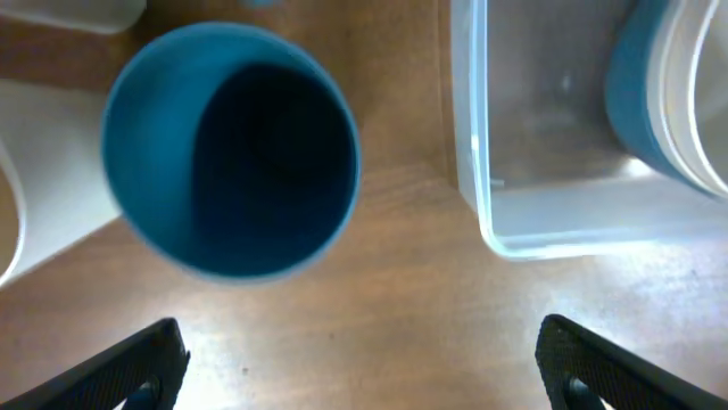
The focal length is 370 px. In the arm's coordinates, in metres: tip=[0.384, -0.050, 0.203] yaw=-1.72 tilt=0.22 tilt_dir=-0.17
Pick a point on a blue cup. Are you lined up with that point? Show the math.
Blue cup: pixel (230, 165)
Where the gripper would land: (363, 185)
Gap right in the picture ≈ -0.084 m
Gap up in the picture ≈ 0.025 m
Picture right, in the arm's axes = (cos(yaw), sin(yaw)) = (cos(-1.72), sin(-1.72)) = (-0.149, -0.989)
Picture up, in the arm's axes = (-sin(yaw), cos(yaw)) = (0.989, -0.149)
Move = gap right · picture right + gap up · picture up = -0.084 · (-0.149, -0.989) + 0.025 · (0.989, -0.149) = (0.037, 0.079) m
Target = tip + move = (0.384, -0.050) + (0.037, 0.079) = (0.421, 0.029) m
Distance to move = √(0.037² + 0.079²) = 0.087 m
Lined up (within 0.02 m)? 0.087 ≥ 0.02, so no
